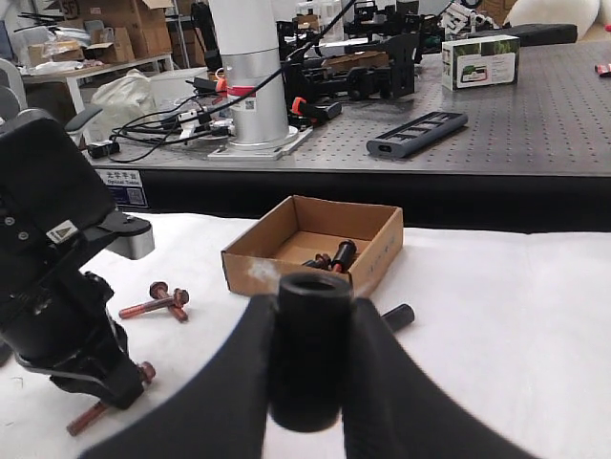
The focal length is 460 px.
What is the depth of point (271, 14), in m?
0.722
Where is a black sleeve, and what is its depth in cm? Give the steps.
Position in the image: (311, 368)
Endpoints: (301, 432), (318, 270)
Size in the image = √((318 − 301)² + (432 − 270)²) = 163 px
Real size ≈ 3.8 cm
Distance = focal length × real size ÷ size in the image = 460 × 3.8 ÷ 163 = 10.7 cm
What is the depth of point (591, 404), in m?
0.324
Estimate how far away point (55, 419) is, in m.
0.370
